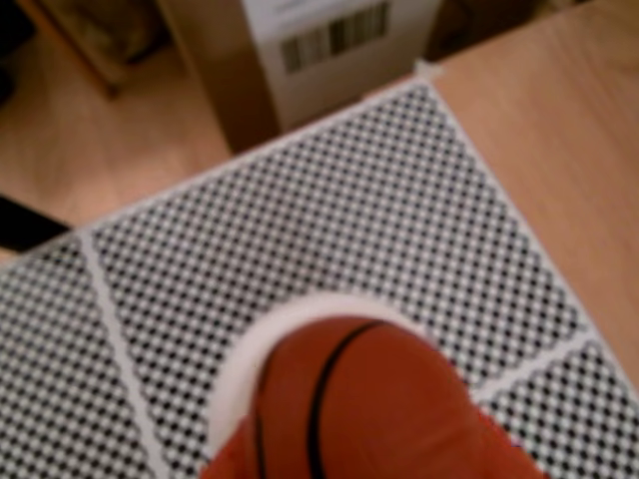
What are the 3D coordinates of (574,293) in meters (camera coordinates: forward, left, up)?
(0.223, -0.165, -0.032)

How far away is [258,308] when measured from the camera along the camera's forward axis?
231mm

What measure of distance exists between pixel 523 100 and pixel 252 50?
239mm

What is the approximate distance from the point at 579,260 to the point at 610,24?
0.203 metres

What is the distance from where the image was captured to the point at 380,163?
0.247 metres

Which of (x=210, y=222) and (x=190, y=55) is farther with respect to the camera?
(x=190, y=55)

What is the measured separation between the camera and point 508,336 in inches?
8.48

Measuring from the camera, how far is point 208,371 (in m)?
0.224

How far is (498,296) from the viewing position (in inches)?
8.71

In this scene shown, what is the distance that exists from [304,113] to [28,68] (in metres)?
0.865

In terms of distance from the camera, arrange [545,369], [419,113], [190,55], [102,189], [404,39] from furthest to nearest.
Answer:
[102,189]
[404,39]
[190,55]
[419,113]
[545,369]

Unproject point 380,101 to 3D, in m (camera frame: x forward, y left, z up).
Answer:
(0.260, -0.047, 0.107)

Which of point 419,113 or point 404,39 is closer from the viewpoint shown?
point 419,113

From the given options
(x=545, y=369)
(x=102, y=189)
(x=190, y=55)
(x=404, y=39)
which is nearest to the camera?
(x=545, y=369)

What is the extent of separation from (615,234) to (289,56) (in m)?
0.317

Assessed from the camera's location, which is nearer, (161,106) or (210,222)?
(210,222)

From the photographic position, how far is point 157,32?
2.649ft

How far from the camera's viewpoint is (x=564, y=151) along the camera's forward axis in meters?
0.246

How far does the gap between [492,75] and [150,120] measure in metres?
0.775

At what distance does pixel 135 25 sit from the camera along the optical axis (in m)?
0.772

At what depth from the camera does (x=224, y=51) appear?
1.046ft

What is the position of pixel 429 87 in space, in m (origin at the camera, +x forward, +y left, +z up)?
(0.260, -0.084, 0.118)

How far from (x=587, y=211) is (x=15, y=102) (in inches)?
45.28
